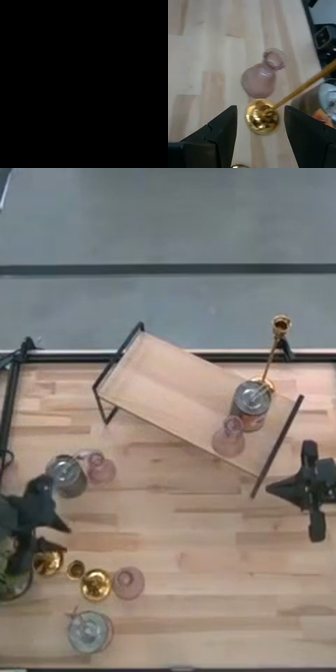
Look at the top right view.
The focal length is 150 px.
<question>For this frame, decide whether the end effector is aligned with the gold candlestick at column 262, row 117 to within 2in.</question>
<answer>no</answer>
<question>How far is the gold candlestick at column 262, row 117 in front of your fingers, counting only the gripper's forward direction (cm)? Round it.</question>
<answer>16cm</answer>
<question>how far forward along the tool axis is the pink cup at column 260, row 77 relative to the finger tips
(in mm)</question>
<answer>165mm</answer>
